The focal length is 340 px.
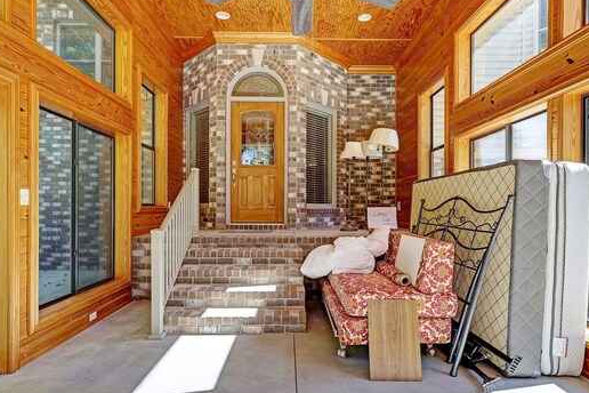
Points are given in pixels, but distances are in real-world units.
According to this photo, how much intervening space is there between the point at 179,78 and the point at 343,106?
303 cm

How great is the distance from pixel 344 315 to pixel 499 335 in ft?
3.58

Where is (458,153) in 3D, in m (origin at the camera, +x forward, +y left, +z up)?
(4.19, -2.03, 0.52)

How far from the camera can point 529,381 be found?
2.24m

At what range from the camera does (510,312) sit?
89.2 inches

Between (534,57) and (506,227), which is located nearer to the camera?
(506,227)

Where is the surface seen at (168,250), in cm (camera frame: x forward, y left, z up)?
(340, 128, -55)

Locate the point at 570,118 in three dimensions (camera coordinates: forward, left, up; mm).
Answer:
(2561, -2077, 585)

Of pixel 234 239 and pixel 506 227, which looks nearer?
pixel 506 227

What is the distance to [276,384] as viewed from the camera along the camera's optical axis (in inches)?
85.9

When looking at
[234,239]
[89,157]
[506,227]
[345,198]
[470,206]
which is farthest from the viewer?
[345,198]

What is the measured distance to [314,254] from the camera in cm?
351

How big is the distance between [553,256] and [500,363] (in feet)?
2.73

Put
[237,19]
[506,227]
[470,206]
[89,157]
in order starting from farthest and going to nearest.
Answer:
1. [237,19]
2. [89,157]
3. [470,206]
4. [506,227]

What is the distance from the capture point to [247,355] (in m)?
2.61

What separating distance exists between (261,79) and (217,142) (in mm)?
1315

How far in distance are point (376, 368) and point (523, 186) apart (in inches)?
63.0

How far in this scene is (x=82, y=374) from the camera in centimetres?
233

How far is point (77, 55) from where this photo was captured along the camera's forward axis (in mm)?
3311

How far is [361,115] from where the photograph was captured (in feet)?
21.6

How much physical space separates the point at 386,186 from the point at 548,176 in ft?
13.6

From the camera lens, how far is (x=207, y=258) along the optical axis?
399cm

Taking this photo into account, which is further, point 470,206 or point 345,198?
point 345,198
